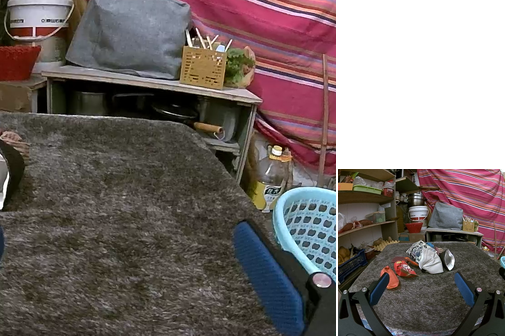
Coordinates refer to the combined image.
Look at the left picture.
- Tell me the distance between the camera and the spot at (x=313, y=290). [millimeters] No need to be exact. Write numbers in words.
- Seventy-one millimetres
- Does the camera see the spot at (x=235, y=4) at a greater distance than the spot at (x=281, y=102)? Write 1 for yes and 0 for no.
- 0
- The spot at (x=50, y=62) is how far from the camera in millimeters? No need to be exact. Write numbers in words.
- One thousand forty-three millimetres
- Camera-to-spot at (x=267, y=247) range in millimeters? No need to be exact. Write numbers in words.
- Ninety-four millimetres
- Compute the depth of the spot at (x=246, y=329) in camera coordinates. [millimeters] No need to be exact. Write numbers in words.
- One hundred ninety-three millimetres
